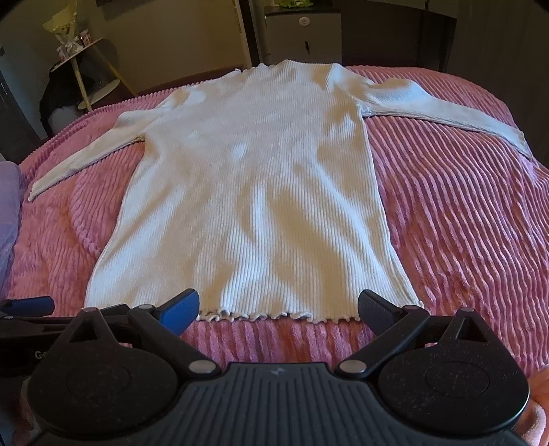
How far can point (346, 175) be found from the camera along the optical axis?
326 mm

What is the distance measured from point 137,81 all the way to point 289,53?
4.215 ft

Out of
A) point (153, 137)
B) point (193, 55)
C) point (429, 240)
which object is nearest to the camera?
point (429, 240)

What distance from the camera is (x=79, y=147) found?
48.5 cm

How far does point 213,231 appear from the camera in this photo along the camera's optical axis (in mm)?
304

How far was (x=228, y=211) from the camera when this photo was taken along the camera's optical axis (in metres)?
0.317

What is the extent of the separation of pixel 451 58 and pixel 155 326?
185.5cm

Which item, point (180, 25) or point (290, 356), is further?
point (180, 25)

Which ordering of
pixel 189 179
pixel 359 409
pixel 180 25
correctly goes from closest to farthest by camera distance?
pixel 359 409 < pixel 189 179 < pixel 180 25

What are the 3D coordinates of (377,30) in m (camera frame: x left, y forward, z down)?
(-0.681, 1.241, -1.412)

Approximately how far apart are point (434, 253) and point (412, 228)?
1.67 inches

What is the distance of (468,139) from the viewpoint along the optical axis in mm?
333

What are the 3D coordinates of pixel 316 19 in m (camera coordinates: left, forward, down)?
(-0.190, 0.950, -1.105)

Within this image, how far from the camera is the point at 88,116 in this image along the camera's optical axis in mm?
568

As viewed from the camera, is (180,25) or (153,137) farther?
(180,25)

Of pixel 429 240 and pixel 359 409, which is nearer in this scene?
pixel 359 409

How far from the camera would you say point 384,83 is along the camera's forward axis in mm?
407

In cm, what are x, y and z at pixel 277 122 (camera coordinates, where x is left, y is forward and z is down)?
(0.4, 39.8, -18.6)

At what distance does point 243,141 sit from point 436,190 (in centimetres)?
29.5

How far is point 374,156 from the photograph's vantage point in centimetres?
33.8

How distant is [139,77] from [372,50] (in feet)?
5.861

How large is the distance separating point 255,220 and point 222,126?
0.211 meters

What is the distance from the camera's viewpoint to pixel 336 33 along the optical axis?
1022 mm
